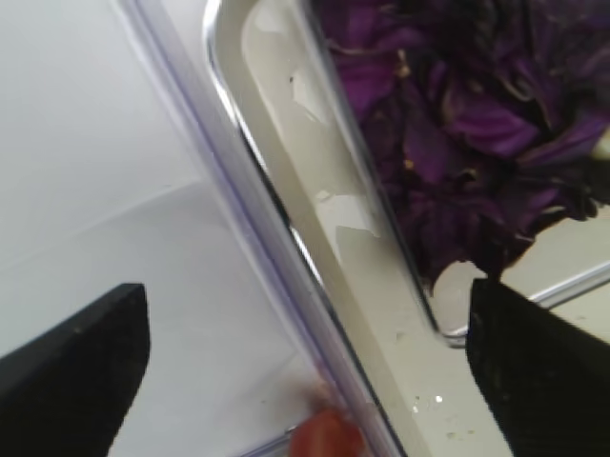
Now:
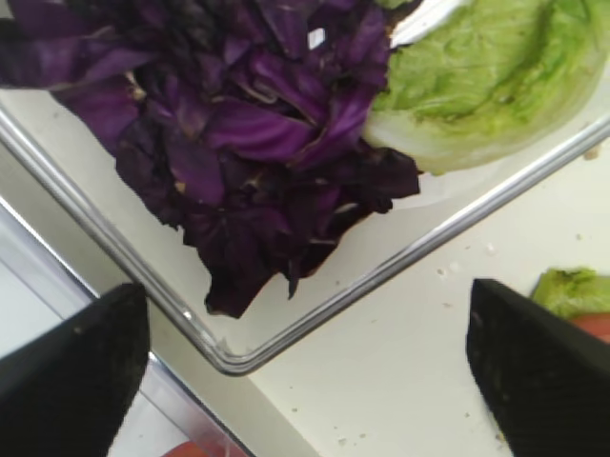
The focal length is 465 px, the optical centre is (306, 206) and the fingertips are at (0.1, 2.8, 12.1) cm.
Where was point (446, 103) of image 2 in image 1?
out of view
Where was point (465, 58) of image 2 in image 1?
out of view
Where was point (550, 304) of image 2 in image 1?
out of view
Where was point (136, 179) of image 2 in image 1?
[380, 150]
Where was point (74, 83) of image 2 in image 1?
[367, 50]
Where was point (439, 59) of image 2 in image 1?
out of view
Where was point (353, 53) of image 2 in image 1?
[583, 70]
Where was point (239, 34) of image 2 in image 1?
[508, 34]
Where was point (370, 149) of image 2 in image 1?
[598, 159]
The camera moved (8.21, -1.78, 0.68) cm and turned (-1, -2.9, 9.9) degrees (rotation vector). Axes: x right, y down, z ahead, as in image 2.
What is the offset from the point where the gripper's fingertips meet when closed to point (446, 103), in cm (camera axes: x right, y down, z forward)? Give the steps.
Same point in image 1: out of view, so can't triangulate
Depth by eye ~ 15.2 cm
Right of the camera = (x - centre x) * depth / focal length = (446 - 306) * 15.2 / 465 = 4.6 cm
Down from the camera = (y - centre y) * depth / focal length = (103 - 206) * 15.2 / 465 = -3.4 cm
Offset = (right, down, depth) - fingertips = (4.6, -3.4, 15.2) - (0.1, 2.8, 12.1) = (4.5, -6.2, 3.1) cm
Between the fingers? no
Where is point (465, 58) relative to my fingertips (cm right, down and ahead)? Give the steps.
Same point in image 1: out of view, so can't triangulate
Depth by eye ~ 15.5 cm
Right of the camera = (x - centre x) * depth / focal length = (465 - 306) * 15.5 / 465 = 5.3 cm
Down from the camera = (y - centre y) * depth / focal length = (58 - 206) * 15.5 / 465 = -4.9 cm
Offset = (right, down, depth) - fingertips = (5.3, -4.9, 15.5) - (0.1, 2.8, 12.1) = (5.2, -7.7, 3.4) cm
Between the fingers? no
